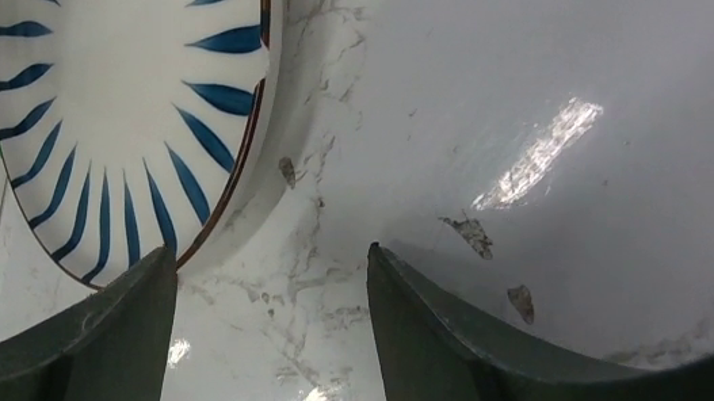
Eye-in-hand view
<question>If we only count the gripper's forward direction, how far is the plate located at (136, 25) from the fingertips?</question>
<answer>11.0 centimeters ahead.</answer>
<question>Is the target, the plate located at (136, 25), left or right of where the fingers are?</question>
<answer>Pretty sure it's left.</answer>
